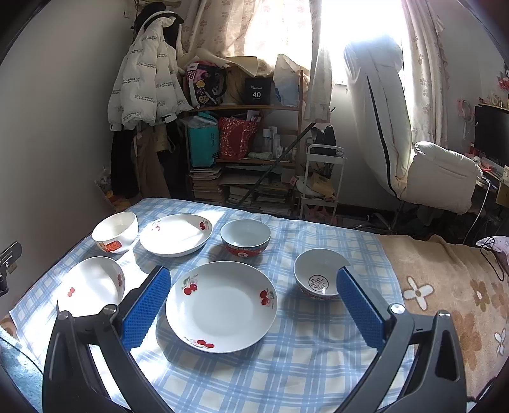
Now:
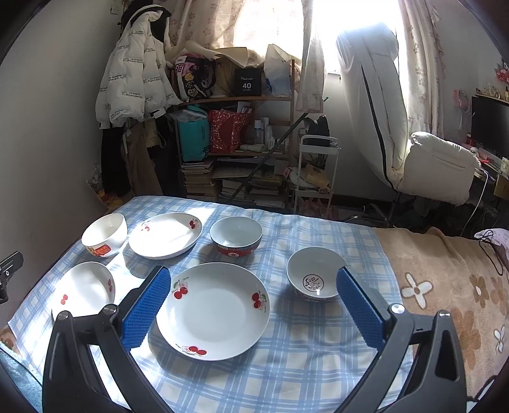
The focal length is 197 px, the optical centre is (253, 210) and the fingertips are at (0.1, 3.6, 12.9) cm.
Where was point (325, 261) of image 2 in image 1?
[330, 262]
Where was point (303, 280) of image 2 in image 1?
[308, 280]
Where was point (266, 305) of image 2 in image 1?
[274, 302]
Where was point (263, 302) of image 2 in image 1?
[270, 299]
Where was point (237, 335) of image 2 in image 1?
[244, 330]
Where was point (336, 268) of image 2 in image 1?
[337, 268]
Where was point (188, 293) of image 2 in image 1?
[197, 289]
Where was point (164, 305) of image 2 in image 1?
[174, 301]
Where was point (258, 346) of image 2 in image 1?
[265, 341]
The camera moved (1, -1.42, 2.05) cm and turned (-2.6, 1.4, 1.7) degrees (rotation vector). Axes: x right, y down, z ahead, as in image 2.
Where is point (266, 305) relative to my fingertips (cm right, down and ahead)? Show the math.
Same point in image 1: (274, 302)
Lens distortion: too large to triangulate
Depth ≈ 28.4 cm
Right of the camera ≈ 2.1 cm
Down from the camera ≈ 15.0 cm
From the fingertips = (right, down, depth) - fingertips = (2.1, 15.0, 28.4) - (0.1, 3.6, 12.9) = (2.0, 11.4, 15.5) cm
If I closed now, would that point be between the fingertips? no
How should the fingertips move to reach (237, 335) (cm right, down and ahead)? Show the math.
Same point in image 1: (244, 330)
Lens distortion: too large to triangulate
Depth ≈ 26.1 cm
Right of the camera ≈ -2.5 cm
Down from the camera ≈ 19.4 cm
From the fingertips = (right, down, depth) - fingertips = (-2.5, 19.4, 26.1) - (0.1, 3.6, 12.9) = (-2.6, 15.8, 13.2) cm
If I closed now, would that point be between the fingertips? no
